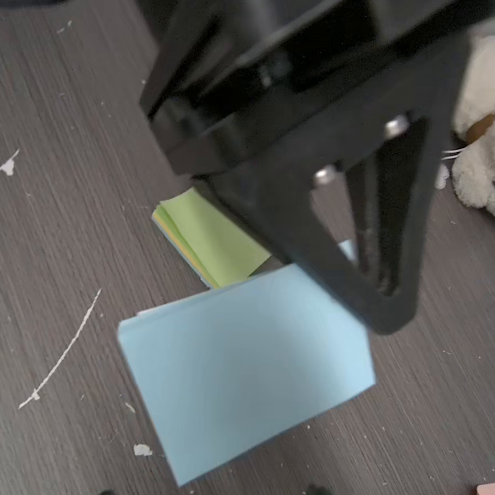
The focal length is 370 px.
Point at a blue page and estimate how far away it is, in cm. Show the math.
Position in the image: (249, 356)
Endpoints: (223, 288), (282, 431)
Apparent span = sqrt((282 - 223)**2 + (431 - 288)**2) = 155 px
Actual span ~ 4.8 cm
Depth = focal length * actual span / apparent span = 370 * 4.8 / 155 = 11.5 cm
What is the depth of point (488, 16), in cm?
6.5
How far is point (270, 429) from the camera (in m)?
0.119
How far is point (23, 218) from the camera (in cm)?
23.4
